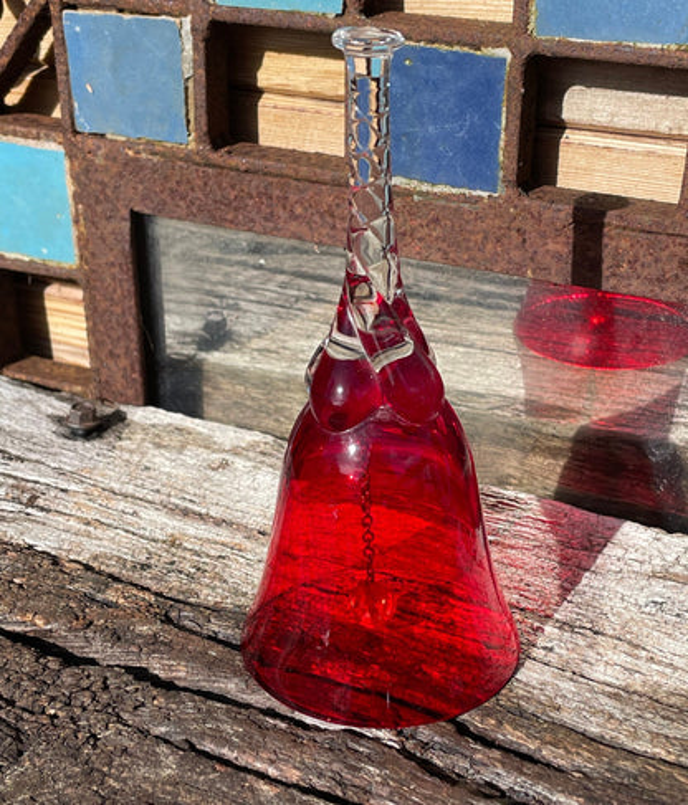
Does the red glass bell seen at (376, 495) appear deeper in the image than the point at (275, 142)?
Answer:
No.
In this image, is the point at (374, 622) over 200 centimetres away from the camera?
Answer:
No.
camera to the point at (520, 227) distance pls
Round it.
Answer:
80 centimetres.
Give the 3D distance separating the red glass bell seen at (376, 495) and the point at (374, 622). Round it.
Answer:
5 centimetres.
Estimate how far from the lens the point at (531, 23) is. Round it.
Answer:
76 centimetres.
